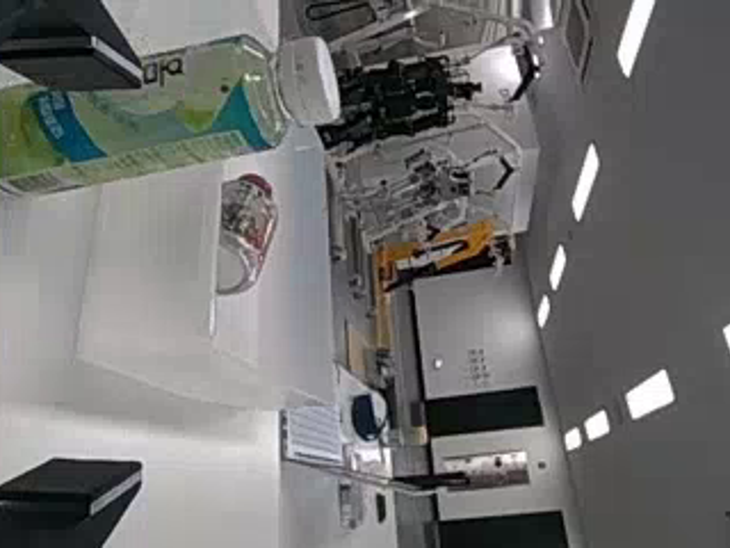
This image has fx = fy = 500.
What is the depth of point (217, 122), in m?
0.217
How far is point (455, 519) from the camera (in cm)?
749.8
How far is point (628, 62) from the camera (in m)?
4.049
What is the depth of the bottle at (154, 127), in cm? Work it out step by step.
Physical size ≈ 4.3 cm
Edges: (144, 74), (163, 170)
Size in pixels = √((163 − 144)² + (170 − 74)²) = 98 px
Depth = focal length × physical size ÷ size in pixels = 500 × 4.3 ÷ 98 = 21.9 cm
